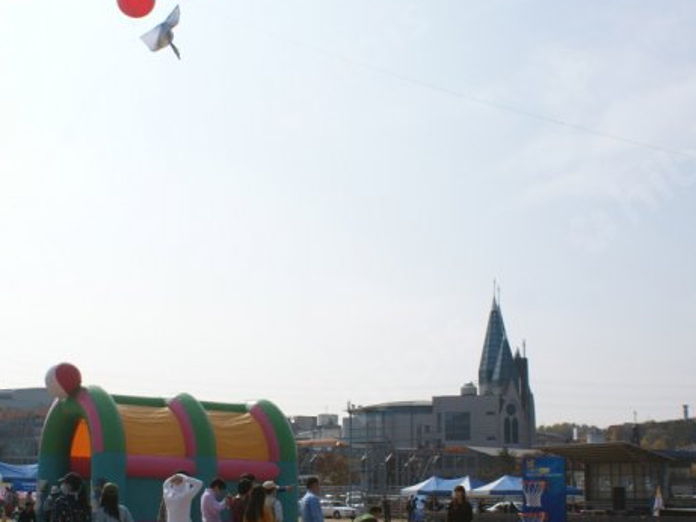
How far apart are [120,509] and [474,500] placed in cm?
5131

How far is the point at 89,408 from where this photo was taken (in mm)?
23127

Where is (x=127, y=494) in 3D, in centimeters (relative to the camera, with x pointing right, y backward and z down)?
(-471, -2240, 499)

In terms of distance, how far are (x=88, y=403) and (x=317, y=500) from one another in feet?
30.0

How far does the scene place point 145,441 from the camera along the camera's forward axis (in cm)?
2311

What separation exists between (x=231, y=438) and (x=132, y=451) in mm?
2879

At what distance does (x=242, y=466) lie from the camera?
24.4 meters

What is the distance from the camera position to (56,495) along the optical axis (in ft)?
38.5

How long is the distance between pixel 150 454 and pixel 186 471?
0.89 meters

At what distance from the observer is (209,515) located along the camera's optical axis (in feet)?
50.9

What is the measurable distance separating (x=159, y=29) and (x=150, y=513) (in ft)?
39.5

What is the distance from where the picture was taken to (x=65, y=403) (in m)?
25.0

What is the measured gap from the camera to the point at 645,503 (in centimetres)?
5004

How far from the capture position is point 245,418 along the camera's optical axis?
2566cm

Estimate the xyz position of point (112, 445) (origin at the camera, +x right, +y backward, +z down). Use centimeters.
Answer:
(-502, -2240, 395)

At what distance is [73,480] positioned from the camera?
1158 cm

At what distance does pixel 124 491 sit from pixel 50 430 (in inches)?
175

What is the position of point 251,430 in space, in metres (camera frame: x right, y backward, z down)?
(-2.31, -25.30, 4.06)
